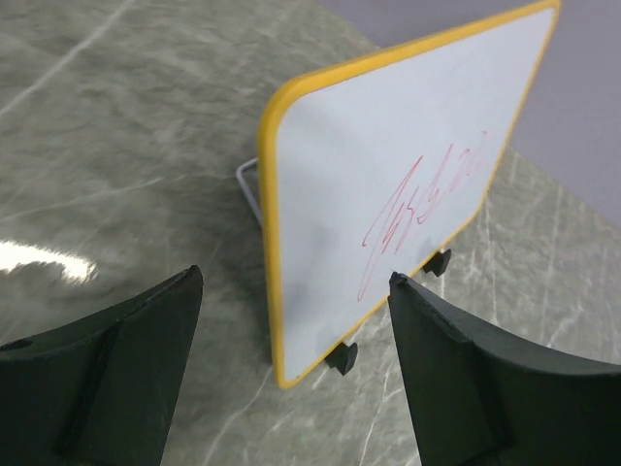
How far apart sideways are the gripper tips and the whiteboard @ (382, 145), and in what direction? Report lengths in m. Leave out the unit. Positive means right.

0.043

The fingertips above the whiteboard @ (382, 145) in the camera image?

no

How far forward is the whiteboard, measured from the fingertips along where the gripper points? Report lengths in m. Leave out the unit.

0.081

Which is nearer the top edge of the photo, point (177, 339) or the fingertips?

the fingertips

